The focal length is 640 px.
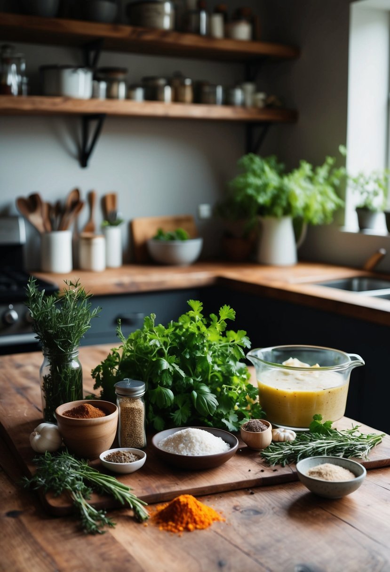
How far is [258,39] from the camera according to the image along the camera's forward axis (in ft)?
11.7

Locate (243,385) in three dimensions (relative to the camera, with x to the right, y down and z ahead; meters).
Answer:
(0.10, 0.20, 1.32)

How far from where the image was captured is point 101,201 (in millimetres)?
3549

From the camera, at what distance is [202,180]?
3.85 m

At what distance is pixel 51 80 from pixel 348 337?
181 centimetres

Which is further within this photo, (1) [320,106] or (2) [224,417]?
(1) [320,106]

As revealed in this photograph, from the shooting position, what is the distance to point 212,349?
1.31 meters

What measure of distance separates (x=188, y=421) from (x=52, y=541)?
1.43ft

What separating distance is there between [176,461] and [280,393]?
0.92 ft

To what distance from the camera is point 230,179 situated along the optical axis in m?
3.93

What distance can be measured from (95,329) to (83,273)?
0.42 m

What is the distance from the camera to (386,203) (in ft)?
11.3

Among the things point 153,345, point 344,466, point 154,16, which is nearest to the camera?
point 344,466

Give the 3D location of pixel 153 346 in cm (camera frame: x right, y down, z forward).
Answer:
(-8, 12, 128)

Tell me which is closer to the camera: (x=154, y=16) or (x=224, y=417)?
(x=224, y=417)

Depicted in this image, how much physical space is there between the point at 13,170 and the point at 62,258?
21.1 inches

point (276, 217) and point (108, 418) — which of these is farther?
point (276, 217)

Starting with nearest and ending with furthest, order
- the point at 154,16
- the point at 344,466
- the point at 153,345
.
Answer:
the point at 344,466
the point at 153,345
the point at 154,16

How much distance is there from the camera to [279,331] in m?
2.87

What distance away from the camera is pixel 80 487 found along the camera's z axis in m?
1.04

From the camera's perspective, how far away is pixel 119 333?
52.7 inches

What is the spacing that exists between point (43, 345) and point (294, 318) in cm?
167

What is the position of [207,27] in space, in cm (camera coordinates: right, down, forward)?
(7, -140, 348)
